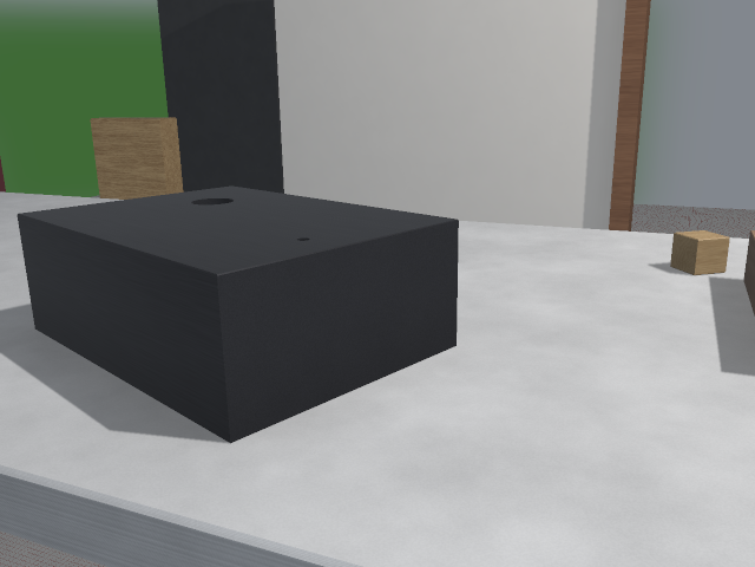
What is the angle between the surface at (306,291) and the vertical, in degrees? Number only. 0
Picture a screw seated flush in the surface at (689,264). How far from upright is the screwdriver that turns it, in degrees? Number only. 89
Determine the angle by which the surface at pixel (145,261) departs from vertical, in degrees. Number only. 0
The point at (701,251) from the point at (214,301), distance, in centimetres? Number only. 37.2
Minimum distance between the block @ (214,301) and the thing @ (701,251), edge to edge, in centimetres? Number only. 22.5
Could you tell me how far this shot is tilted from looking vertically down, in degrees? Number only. 74
